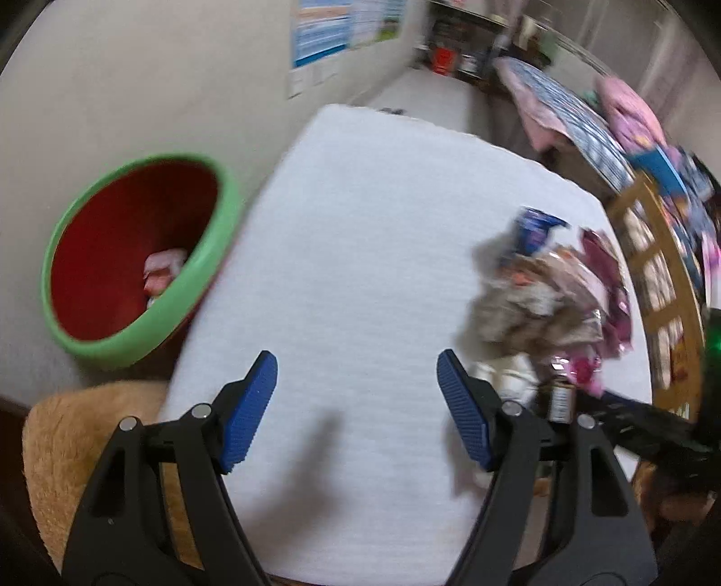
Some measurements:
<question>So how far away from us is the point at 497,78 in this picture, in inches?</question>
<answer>It's 61.4 inches away.</answer>
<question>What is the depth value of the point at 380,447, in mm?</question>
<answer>157 millimeters.</answer>
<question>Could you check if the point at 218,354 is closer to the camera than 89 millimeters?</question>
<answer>nope</answer>
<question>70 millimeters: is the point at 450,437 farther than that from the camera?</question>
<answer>yep</answer>
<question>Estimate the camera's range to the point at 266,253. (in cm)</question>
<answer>21.8 centimeters or so.</answer>
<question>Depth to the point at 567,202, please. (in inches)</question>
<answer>It's about 13.1 inches away.</answer>
